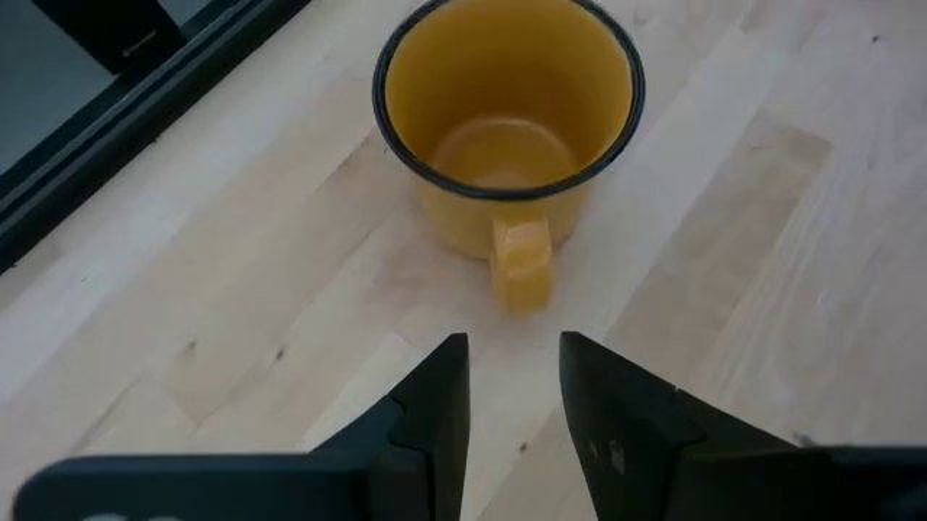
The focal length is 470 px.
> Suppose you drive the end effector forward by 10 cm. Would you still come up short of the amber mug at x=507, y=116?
yes
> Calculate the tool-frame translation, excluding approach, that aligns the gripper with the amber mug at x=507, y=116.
right 1.4 cm / up 4.3 cm
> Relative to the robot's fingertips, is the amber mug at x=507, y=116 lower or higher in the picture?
higher
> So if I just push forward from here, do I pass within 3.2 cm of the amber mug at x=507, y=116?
no
